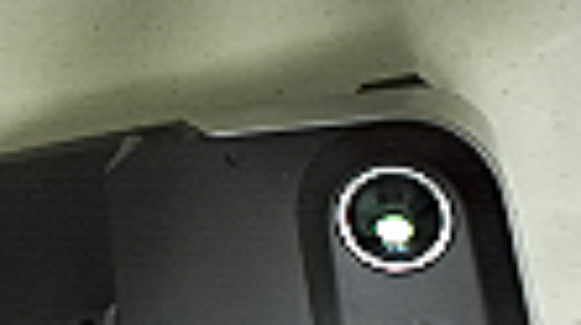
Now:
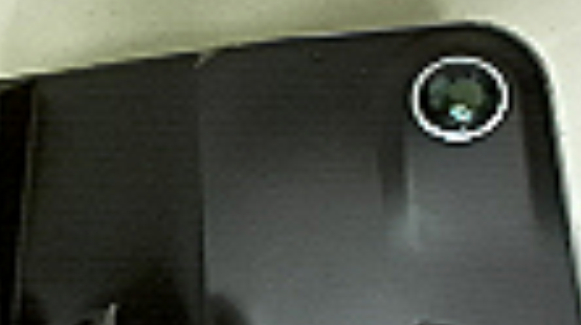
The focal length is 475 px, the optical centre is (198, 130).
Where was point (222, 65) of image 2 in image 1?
[129, 173]
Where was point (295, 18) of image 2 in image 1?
[255, 61]
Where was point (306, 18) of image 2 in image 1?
[266, 60]
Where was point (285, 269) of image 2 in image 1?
out of view
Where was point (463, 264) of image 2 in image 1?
out of view
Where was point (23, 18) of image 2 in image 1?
out of view
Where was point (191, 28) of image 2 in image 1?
[146, 78]
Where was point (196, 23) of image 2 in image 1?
[151, 72]
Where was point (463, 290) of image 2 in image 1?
out of view
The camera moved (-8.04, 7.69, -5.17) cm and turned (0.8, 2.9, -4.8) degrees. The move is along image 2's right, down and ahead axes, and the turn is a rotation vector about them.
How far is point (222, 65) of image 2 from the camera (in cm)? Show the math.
In image 1: (129, 173)
Lens distortion: small
Without the rotation = (129, 173) rotated by (-0.8, -2.9, 4.8) degrees = (100, 173)
Parallax in x = 100 - 222 = -122 px
Pixels from centre = 100 - 198 = -98 px
Depth = (focal length * move right - pixels from centre * move ahead) / parallax = (475 * (-8.04) - (-98) * (-5.17)) / (-122) = (-3819 - 506.66) / (-122) = -4325.66 / (-122) = 35.5 cm
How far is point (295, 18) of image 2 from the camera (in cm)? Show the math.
In image 1: (255, 61)
Lens distortion: small
Without the rotation = (255, 61) rotated by (-0.8, -2.9, 4.8) degrees = (236, 72)
Parallax in x = 236 - 295 = -59 px
Pixels from centre = 236 - 198 = 38 px
Depth = (focal length * move right - pixels from centre * move ahead) / parallax = (475 * (-8.04) - 38 * (-5.17)) / (-59) = (-3819 - (-196.46)) / (-59) = -3622.54 / (-59) = 61.4 cm
